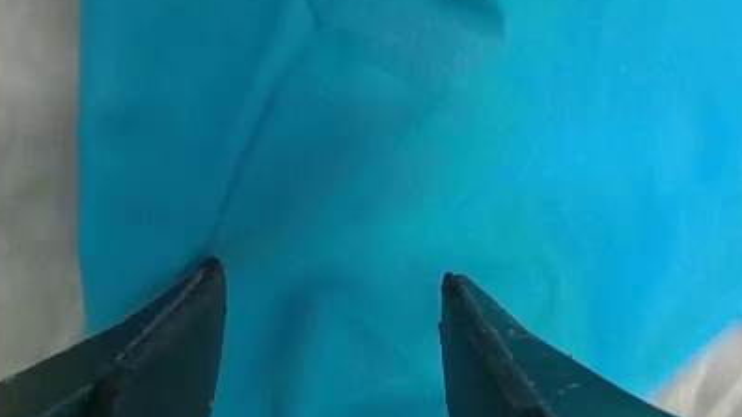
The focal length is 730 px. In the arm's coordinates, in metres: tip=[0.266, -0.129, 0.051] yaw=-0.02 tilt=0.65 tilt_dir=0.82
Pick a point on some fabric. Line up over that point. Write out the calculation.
Fabric: at (580, 28)
Going straight down, the gripper lands at: (258, 202)
Offset right in the image: about 0.097 m
Offset up in the image: about 0.038 m
Image right, in the arm's axes = (cos(yaw), sin(yaw)) = (cos(-0.02), sin(-0.02)) = (1.000, -0.020)
Image up, in the arm's axes = (-sin(yaw), cos(yaw)) = (0.020, 1.000)
Move = offset right * image right + offset up * image up = 0.097 * (1.000, -0.020) + 0.038 * (0.020, 1.000) = (0.098, 0.036) m
New position = tip + move = (0.266, -0.129) + (0.098, 0.036) = (0.364, -0.093) m
Length of the move = sqrt(0.098^2 + 0.036^2) = 0.104 m
Already lined up (within 0.02 m)? 0.104 >= 0.02, so no
